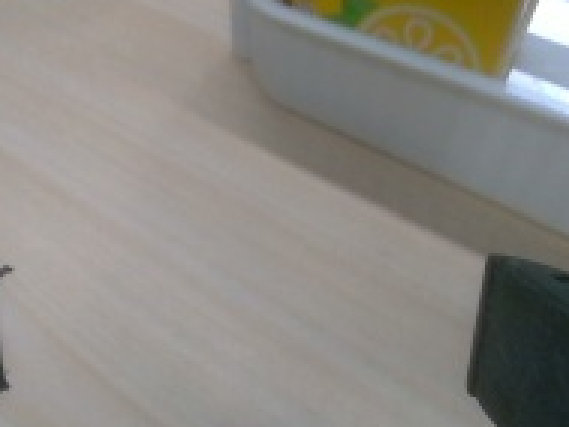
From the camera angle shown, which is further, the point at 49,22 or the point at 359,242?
the point at 49,22

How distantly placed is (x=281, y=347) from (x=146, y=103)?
0.095 meters

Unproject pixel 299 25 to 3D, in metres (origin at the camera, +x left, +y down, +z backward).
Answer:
(-0.003, -0.048, -0.172)

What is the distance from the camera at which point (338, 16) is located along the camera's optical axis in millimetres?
193

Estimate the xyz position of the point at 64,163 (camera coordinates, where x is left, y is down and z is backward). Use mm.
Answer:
(67, -15, -192)

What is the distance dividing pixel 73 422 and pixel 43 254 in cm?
5.0

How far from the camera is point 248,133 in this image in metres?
0.202

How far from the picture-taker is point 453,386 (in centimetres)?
15.6

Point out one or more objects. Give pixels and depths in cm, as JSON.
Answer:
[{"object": "tray wall", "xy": [501, 139], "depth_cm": 16.7}]

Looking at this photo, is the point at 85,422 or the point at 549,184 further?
the point at 549,184

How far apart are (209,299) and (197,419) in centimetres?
3.2

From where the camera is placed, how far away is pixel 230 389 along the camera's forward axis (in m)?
0.152

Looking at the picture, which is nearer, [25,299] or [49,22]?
[25,299]

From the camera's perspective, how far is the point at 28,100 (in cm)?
20.9

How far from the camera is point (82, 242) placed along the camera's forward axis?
0.175 metres

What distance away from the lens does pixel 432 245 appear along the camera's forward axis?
0.591 ft

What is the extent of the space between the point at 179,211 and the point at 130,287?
0.027 meters

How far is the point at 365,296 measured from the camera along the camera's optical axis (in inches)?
6.68
